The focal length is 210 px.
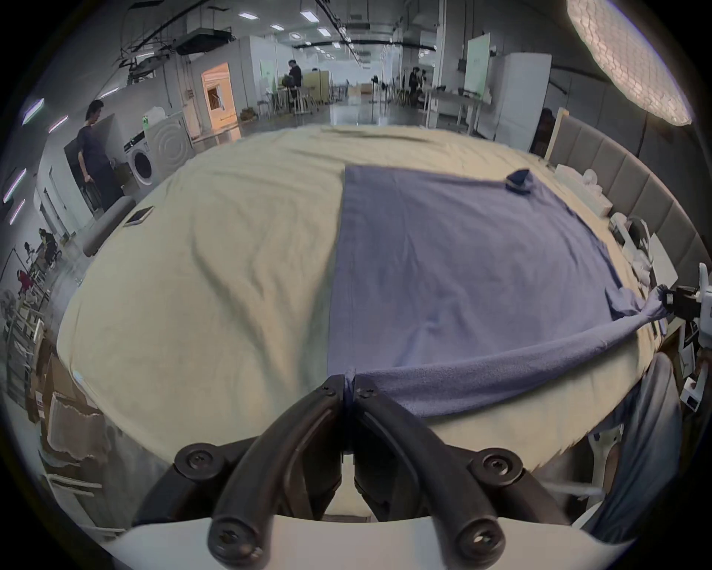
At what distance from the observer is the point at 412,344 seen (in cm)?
17.6

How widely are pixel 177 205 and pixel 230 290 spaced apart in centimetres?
39.5

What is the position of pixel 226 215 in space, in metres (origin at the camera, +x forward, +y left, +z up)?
(0.312, 0.227, 0.123)

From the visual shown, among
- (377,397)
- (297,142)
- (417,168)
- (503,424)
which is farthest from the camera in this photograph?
(297,142)

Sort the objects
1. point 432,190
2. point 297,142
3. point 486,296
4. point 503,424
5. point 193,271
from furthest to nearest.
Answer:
point 297,142, point 432,190, point 193,271, point 486,296, point 503,424

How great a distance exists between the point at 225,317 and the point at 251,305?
3.4 cm

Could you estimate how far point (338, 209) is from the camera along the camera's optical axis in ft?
0.99

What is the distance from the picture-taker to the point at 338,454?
8.1 centimetres

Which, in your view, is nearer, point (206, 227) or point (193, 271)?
point (193, 271)

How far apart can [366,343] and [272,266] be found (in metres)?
0.14

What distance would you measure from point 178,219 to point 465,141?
992mm

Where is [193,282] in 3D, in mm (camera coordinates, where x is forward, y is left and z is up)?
(224, 214, 5)

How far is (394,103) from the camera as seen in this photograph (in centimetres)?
449.3

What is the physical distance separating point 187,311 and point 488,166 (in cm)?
76.5

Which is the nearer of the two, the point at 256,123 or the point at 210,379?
the point at 210,379

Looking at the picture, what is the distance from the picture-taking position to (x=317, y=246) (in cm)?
25.5

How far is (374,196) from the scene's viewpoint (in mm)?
326

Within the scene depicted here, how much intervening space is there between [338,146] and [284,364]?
57.7cm

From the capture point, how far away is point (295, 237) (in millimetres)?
266

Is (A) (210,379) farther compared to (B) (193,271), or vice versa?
(B) (193,271)

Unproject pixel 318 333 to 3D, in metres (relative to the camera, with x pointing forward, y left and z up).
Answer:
(0.186, 0.034, -0.043)

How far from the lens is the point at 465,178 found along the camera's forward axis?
388 mm

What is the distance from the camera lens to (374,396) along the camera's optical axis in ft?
0.27
